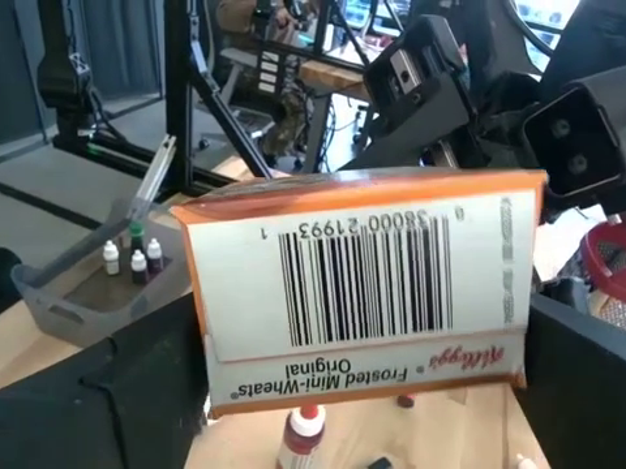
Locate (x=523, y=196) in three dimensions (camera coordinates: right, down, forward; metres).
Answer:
(0.039, -0.007, 0.076)

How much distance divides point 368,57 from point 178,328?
5.954 ft

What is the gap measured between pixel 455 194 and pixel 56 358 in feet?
1.685

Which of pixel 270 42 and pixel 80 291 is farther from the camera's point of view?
pixel 270 42

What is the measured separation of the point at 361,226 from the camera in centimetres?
7.7

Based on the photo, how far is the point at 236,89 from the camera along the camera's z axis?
7.473 ft

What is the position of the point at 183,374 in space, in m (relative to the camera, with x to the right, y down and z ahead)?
(-0.025, 0.027, 0.082)

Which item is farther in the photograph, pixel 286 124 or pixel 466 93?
pixel 286 124

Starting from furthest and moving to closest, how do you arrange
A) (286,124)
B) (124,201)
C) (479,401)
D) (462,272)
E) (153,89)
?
(153,89) > (286,124) > (124,201) > (479,401) > (462,272)

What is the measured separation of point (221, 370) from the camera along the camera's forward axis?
8.3cm

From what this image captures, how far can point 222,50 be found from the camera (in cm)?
202.2

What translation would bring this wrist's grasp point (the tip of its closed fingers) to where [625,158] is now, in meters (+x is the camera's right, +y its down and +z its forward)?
(0.114, -0.048, 0.058)

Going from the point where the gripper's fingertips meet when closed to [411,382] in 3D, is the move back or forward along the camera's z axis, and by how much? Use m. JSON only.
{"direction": "back", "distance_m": 0.025}

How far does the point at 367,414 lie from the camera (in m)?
0.469

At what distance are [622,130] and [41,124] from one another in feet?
9.883

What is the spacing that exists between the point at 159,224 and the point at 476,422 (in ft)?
1.562

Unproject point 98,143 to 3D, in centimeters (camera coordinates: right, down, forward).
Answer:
(-42.1, -17.8, 83.8)

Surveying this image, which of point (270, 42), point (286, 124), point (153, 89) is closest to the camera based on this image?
point (270, 42)

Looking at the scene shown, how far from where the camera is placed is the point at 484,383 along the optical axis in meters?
0.085

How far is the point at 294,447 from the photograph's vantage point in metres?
0.362

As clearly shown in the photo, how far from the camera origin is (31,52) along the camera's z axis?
2.329 meters

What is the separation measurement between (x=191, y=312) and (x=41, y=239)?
7.071ft

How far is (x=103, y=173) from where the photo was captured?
7.888 feet

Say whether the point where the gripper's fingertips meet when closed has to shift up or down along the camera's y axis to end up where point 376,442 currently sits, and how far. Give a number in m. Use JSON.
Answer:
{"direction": "down", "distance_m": 0.201}

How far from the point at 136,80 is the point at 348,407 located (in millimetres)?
3250

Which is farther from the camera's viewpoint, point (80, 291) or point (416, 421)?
point (80, 291)

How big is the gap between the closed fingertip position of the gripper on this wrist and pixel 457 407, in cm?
45.3
